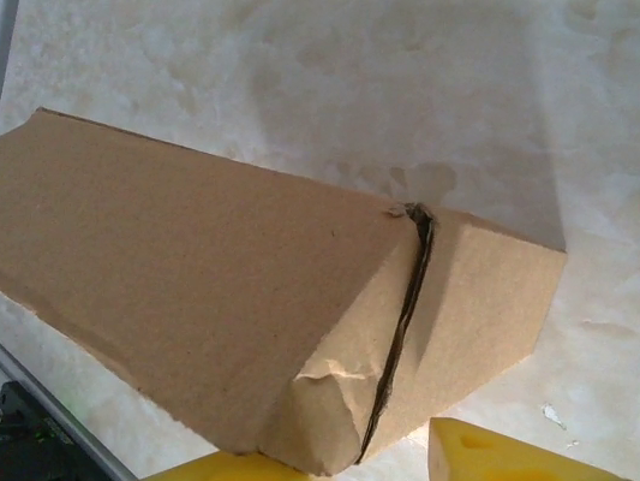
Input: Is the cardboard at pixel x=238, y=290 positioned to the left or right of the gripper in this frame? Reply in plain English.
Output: To center on the cardboard at pixel x=238, y=290, the arm must translate left.
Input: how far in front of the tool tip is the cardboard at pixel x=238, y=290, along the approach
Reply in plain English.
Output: The approach depth from the fingertips to the cardboard at pixel x=238, y=290 is about 1.1 cm.
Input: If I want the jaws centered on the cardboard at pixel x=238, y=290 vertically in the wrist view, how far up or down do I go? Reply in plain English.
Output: The gripper's vertical error to the cardboard at pixel x=238, y=290, expressed in its own frame, is 2.8 cm up.
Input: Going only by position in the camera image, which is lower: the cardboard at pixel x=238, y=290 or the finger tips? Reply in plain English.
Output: In the camera image, the finger tips appear lower than the cardboard at pixel x=238, y=290.
